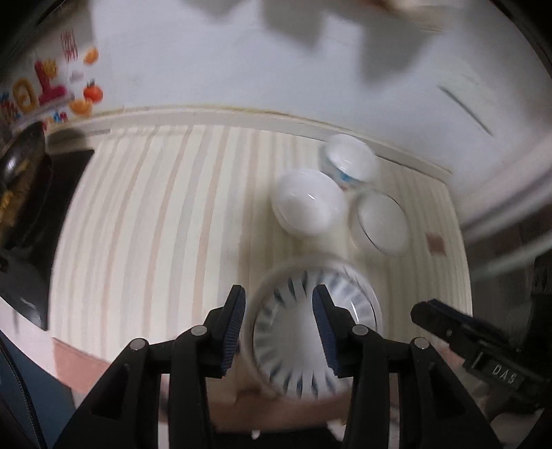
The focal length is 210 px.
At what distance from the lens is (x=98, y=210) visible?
285 mm

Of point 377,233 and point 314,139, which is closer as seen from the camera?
point 377,233

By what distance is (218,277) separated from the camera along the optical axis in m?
0.30

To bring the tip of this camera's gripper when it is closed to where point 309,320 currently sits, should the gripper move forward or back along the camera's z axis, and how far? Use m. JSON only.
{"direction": "forward", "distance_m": 0.149}

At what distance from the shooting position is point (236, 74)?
0.30 m

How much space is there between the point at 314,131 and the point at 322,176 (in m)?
0.15

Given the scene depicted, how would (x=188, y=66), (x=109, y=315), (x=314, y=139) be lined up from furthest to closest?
(x=314, y=139) → (x=188, y=66) → (x=109, y=315)

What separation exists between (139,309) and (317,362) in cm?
27.1

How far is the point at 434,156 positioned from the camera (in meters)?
0.45

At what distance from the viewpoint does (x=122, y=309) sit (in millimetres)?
244

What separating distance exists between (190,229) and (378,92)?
434 mm

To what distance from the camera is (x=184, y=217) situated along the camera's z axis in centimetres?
31.6

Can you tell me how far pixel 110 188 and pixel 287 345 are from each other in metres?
0.41

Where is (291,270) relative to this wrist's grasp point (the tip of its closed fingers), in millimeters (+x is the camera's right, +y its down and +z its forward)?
(21, 16, 146)

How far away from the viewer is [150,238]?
0.29 meters

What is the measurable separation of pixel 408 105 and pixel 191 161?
1.520 ft

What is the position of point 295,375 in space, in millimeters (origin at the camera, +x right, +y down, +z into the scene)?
(27, 195, 239)

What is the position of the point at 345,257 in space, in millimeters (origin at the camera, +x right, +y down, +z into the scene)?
(122, 44, 350)

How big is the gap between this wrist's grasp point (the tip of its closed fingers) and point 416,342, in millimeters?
89

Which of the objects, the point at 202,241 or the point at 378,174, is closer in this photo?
the point at 202,241

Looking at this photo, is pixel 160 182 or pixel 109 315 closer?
pixel 109 315

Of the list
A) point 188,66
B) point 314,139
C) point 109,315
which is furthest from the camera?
point 314,139

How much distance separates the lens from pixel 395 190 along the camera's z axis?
0.44 m

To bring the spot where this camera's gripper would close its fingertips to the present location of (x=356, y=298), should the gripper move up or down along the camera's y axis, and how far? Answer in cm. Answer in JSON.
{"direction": "down", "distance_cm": 6.5}

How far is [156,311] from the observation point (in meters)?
0.26

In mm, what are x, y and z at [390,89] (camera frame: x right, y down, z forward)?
(226, -281, 301)

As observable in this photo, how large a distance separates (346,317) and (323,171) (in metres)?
0.37
